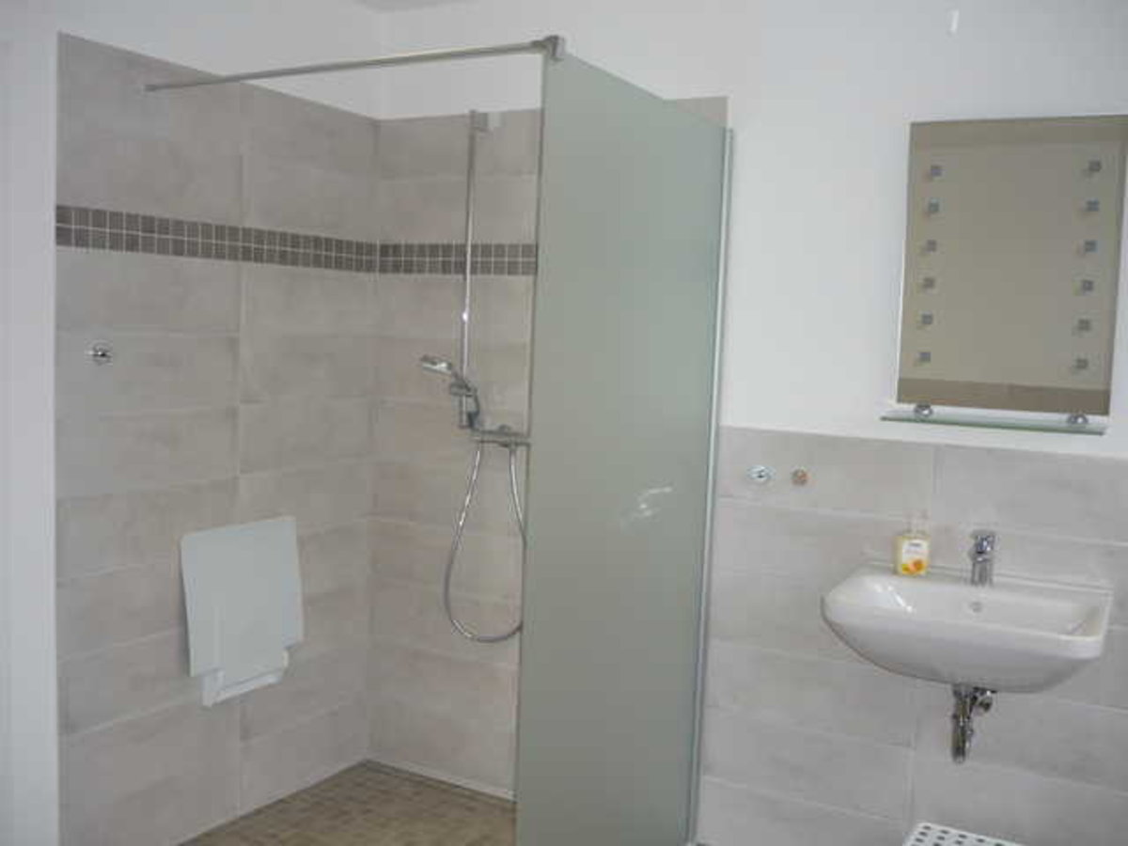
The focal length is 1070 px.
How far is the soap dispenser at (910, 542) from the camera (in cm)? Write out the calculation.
Endpoints: (914, 515), (914, 576)
Actual size: about 15.2 cm
Size in pixels = 576 - 515 = 61 px
Depth = focal length * actual size / size in pixels = 1070 * 15.2 / 61 = 266.6 cm
